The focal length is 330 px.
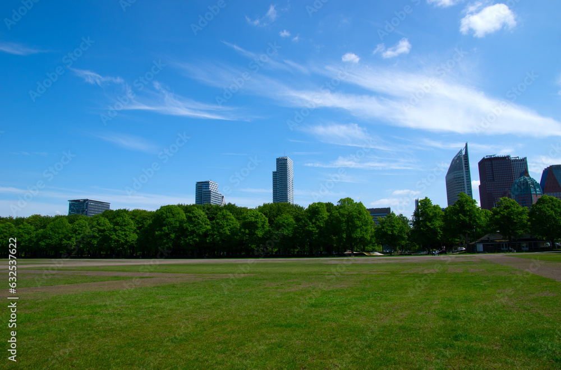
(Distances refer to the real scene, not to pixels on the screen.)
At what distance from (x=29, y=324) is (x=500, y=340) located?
13.4 metres

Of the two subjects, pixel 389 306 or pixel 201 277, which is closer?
pixel 389 306

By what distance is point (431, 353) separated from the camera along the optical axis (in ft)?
23.1

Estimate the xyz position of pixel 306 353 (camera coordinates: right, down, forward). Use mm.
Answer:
(558, 3685, 7160)

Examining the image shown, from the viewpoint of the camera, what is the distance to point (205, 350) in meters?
7.48

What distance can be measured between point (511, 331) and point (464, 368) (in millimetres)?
3350

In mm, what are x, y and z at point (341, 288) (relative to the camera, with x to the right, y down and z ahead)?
(3159, 5351, 16844)

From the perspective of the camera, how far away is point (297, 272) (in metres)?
28.9

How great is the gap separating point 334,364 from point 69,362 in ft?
18.2

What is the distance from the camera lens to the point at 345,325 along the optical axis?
934cm

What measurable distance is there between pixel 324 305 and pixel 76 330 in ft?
26.4

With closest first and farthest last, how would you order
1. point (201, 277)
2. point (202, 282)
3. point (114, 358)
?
1. point (114, 358)
2. point (202, 282)
3. point (201, 277)

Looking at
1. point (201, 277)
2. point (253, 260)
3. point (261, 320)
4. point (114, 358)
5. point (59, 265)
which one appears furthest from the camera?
point (253, 260)

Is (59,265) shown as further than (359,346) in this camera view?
Yes

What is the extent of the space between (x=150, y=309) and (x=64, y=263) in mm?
51557

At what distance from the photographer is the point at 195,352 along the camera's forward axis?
24.2 feet

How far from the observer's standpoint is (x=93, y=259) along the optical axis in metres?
78.1

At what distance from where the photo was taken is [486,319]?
9.69 meters

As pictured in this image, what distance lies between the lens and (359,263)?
1697 inches

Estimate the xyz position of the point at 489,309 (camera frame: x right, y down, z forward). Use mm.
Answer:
(7013, 4189, 10992)

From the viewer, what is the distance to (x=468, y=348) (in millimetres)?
7258

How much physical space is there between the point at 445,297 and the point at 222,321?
9.28 metres

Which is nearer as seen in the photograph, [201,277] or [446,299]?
[446,299]
